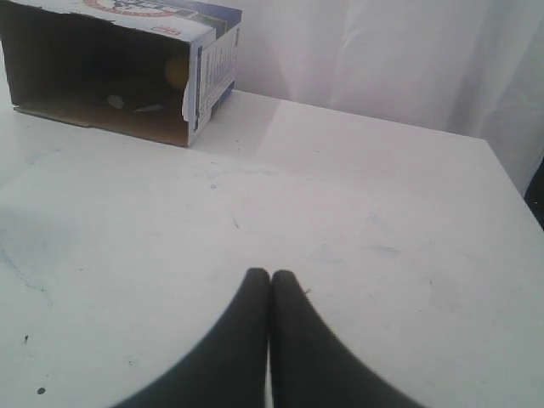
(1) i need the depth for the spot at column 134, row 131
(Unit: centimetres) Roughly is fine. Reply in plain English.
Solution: The depth of the spot at column 134, row 131 is 54cm.
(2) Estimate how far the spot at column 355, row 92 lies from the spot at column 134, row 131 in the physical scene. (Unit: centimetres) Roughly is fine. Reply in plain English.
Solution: The straight-line distance between the spot at column 134, row 131 and the spot at column 355, row 92 is 40cm.
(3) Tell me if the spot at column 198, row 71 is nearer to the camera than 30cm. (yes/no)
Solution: no
